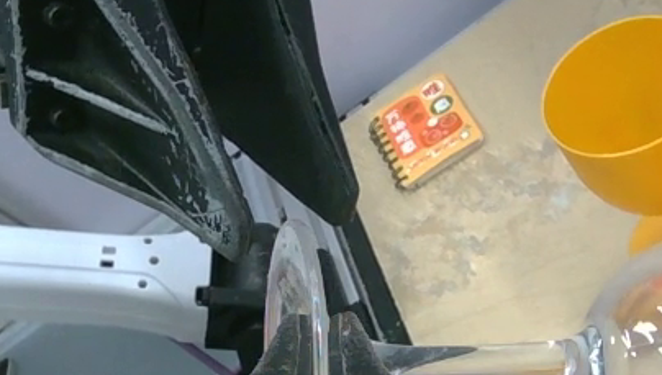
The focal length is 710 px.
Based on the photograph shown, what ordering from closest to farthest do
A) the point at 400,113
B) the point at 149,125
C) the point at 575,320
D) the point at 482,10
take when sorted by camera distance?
the point at 149,125 → the point at 575,320 → the point at 400,113 → the point at 482,10

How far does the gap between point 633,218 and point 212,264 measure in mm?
290

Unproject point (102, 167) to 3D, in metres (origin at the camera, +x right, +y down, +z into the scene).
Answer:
(-0.063, -0.005, 0.198)

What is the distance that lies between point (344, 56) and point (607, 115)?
0.370 metres

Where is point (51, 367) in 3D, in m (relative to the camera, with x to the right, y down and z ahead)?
(-0.313, 0.202, 0.779)

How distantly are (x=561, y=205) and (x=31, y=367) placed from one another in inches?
24.14

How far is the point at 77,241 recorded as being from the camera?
455 mm

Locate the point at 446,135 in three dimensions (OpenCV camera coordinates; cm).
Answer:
(10.0, -4.4, 62.4)

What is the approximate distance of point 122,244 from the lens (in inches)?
18.14

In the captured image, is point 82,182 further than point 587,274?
Yes

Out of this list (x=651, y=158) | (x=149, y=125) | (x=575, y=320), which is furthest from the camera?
(x=575, y=320)

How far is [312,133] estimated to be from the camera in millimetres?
200

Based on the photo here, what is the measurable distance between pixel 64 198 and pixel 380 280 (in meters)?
0.390

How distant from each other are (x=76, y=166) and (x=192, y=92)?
5.0 cm

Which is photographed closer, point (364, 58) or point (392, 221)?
point (392, 221)

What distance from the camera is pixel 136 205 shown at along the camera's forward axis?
31.88 inches

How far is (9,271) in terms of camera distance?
0.434 metres

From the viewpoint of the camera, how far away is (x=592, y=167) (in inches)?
13.77

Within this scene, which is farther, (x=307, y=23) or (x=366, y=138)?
(x=366, y=138)

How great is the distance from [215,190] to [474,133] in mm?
459

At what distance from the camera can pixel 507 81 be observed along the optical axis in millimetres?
632

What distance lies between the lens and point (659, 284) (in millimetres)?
173

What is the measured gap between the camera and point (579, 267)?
495 mm
